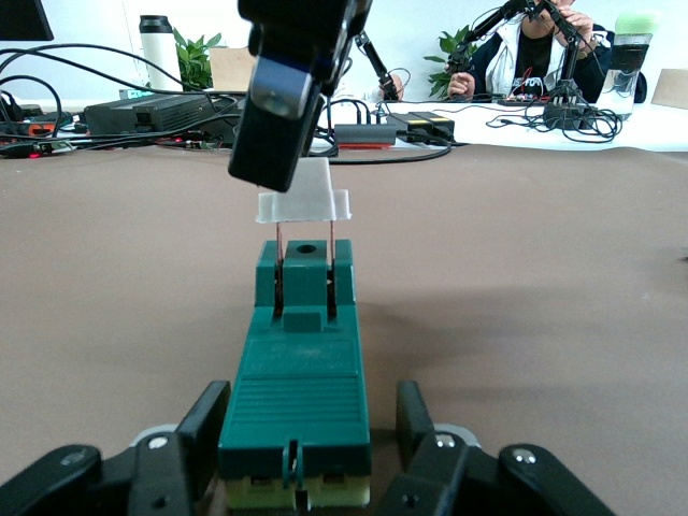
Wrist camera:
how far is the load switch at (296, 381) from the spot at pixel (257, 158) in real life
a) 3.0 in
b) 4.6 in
a) 3.0 in
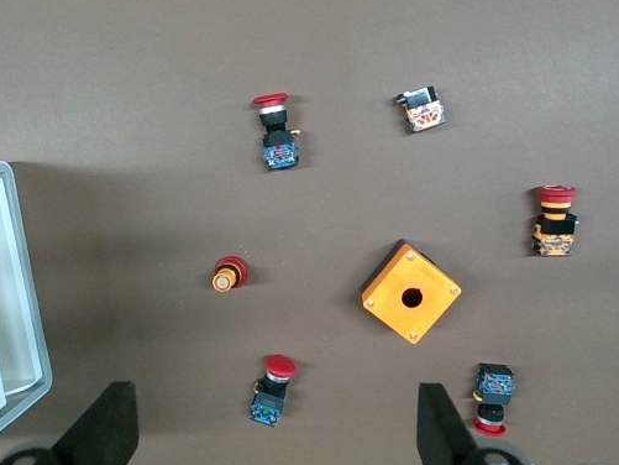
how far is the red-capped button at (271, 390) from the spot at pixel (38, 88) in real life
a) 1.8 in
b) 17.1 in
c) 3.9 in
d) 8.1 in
b) 17.1 in
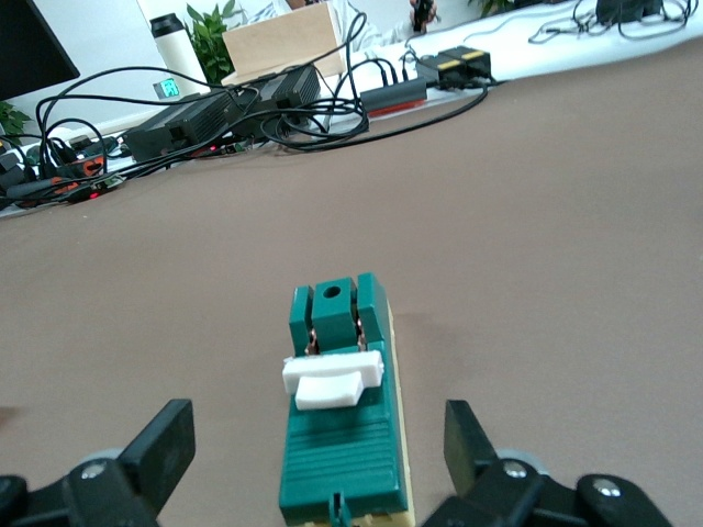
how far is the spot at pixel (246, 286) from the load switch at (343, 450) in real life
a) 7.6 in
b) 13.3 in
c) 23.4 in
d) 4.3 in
a) 7.6 in
